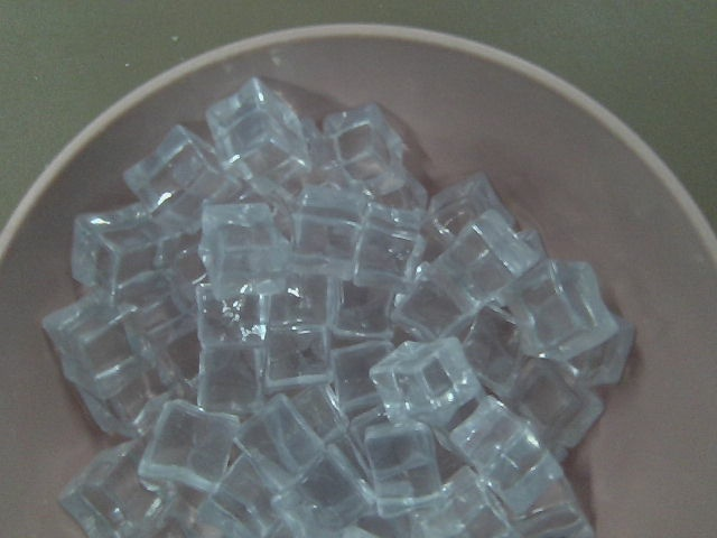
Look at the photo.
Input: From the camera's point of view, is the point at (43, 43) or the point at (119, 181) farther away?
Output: the point at (43, 43)
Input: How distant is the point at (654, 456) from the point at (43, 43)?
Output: 299 millimeters
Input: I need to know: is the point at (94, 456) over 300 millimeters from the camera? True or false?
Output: false
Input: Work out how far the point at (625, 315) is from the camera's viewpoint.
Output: 164 millimeters
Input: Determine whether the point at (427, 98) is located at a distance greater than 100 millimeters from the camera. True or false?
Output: true
